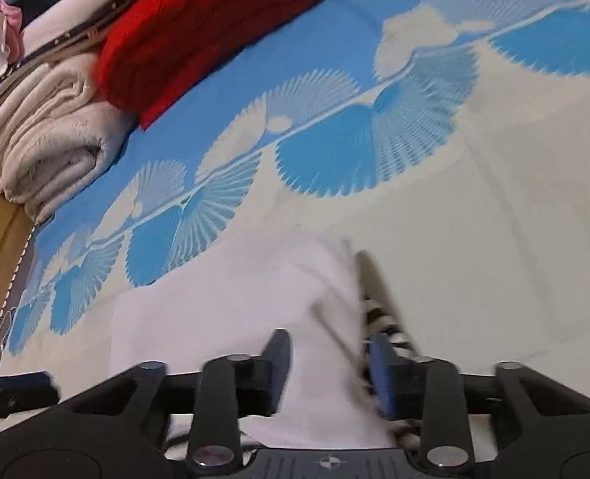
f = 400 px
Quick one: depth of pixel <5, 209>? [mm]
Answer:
1096
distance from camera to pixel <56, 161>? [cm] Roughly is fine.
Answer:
97
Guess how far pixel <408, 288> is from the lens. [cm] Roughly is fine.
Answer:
27
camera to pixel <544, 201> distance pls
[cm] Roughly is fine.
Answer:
24
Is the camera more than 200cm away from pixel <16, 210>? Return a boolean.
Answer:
False
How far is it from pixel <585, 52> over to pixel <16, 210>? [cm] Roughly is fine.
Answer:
151
